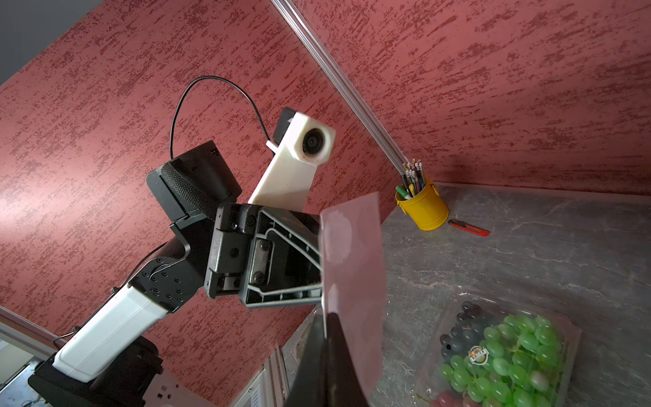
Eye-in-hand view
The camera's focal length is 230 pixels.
Tell me: point (294, 224) or point (277, 318), which is nearer the camera? Answer in a sentence.
Point (294, 224) is nearer the lens.
Measure how far point (222, 232) and point (303, 181) are from each other. [centimeters] No need to be exact. Tell me briefly.
Somewhere around 8 cm.
How far is point (242, 65) from point (294, 224)? [centimeters] No need to be exact. Tell me briefly.
Roughly 66 cm.
Which one is closer to the lens, point (303, 181) or point (463, 379), in this image? Answer in a sentence.
That's point (303, 181).
How far does the camera sit from point (344, 25)? [centimeters] No need to be exact. Answer in a sentence.
Its depth is about 57 cm.
How far away from the viewer does point (242, 65) sit? [centimeters] No need to be exact. Tell me briefly.
Looks like 65 cm.
